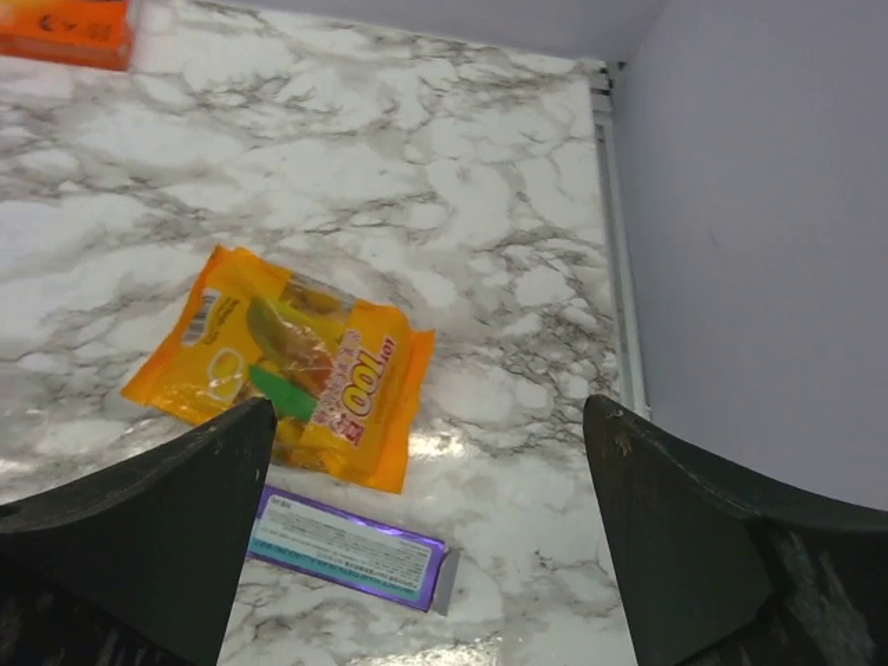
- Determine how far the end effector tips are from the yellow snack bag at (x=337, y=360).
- about 23.6 cm
